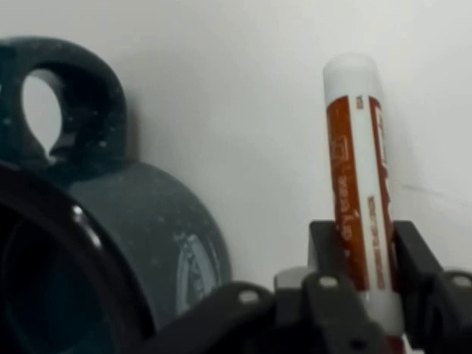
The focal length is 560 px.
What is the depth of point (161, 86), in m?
0.21
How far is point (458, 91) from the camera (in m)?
0.19
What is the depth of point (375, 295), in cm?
15.1
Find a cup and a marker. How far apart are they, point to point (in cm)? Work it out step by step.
Cup: at (149, 218), depth ≈ 14.9 cm
Marker: at (358, 165), depth ≈ 16.6 cm
Gap across the image ≈ 6.1 cm
Depth gap = 16.6 - 14.9 = 1.7 cm
Total distance = sqrt(gap across the image^2 + depth gap^2) = sqrt(6.1^2 + 1.7^2) = 6.3 cm
